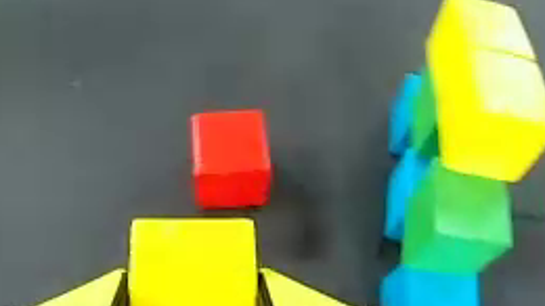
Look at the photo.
Splitting the image with a vertical line between the red cube located at (229, 145) and the green cube located at (458, 223), is the red cube located at (229, 145) in the right or left part?
left

If the image is rotated 180 degrees, which side of the green cube located at (458, 223) does the yellow cube located at (191, 267) end up on: left or right?
right

If depth keying removed only the more distant of the red cube located at (229, 145) and the yellow cube located at (191, 267), would the yellow cube located at (191, 267) disappear from the picture?
no

